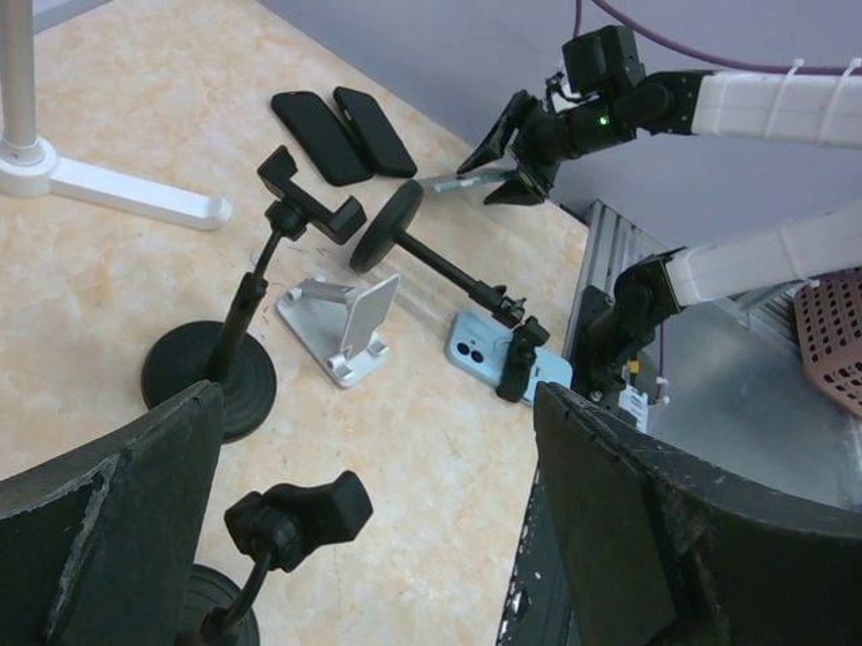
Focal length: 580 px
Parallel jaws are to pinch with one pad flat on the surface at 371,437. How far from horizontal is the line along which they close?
90°
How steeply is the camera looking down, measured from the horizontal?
45°
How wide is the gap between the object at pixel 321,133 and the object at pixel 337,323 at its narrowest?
7 inches
